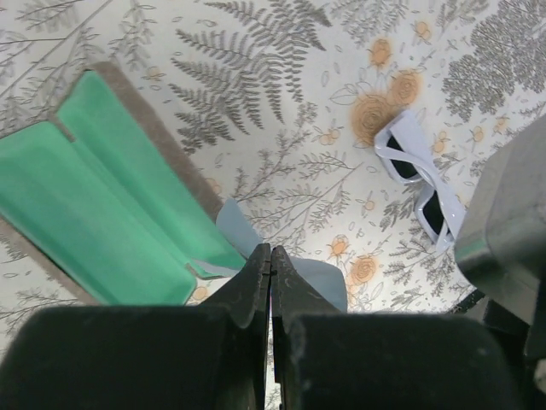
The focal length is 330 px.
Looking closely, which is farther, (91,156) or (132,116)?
(91,156)

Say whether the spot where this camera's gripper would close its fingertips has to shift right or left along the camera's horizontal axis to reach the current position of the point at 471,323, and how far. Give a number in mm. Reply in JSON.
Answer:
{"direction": "right", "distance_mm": 22}

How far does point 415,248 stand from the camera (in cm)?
33.8

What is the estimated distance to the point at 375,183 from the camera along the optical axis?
0.308m

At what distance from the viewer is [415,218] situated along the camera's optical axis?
13.01 inches

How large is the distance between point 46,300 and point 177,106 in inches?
7.04

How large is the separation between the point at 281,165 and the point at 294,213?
44 millimetres

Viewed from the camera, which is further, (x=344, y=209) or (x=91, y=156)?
(x=344, y=209)

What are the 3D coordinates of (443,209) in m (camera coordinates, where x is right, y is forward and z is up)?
(0.156, 0.305, -0.001)

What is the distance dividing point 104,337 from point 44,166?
22.6 cm

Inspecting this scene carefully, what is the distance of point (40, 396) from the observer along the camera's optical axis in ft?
0.093

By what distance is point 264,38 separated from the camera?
0.831ft

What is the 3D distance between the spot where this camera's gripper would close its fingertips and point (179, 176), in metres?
0.088

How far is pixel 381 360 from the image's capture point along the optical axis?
3.0 cm

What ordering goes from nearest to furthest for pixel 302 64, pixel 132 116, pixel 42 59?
pixel 132 116 < pixel 42 59 < pixel 302 64

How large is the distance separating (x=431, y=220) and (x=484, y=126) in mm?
108

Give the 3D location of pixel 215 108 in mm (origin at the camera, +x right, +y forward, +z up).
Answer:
(-45, 255, 77)

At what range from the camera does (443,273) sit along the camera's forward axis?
356 millimetres

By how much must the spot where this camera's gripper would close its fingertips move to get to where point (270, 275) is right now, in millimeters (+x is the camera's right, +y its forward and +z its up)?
(1, -44, -2)

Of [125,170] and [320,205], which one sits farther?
[320,205]

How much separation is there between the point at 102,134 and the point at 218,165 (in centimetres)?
8.5

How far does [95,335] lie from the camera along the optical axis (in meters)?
0.032

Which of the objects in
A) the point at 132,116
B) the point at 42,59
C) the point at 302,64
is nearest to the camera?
the point at 132,116

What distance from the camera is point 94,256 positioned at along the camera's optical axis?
0.724 ft

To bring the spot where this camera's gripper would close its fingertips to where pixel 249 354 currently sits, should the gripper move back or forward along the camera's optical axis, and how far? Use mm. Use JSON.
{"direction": "back", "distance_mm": 99}

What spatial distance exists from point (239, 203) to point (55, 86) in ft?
0.503

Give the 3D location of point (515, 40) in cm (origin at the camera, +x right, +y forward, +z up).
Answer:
(23.1, 31.6, 16.0)
